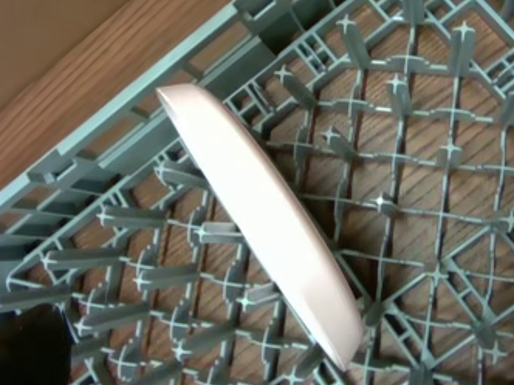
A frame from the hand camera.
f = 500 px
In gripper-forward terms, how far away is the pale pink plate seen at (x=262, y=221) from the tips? 10.0cm.
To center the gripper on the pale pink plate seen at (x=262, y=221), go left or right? Left.
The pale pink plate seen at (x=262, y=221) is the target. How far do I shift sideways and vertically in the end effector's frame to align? 1.7cm left / 4.0cm down.
